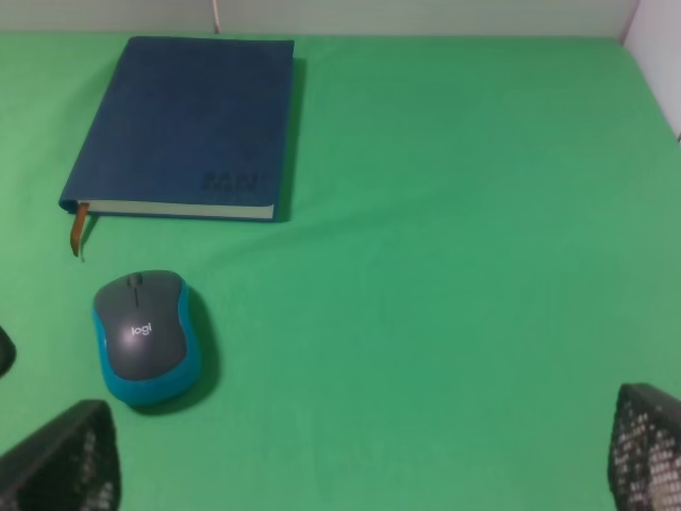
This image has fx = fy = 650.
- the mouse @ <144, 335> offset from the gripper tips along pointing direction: 0.231 m
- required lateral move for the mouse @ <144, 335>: Left
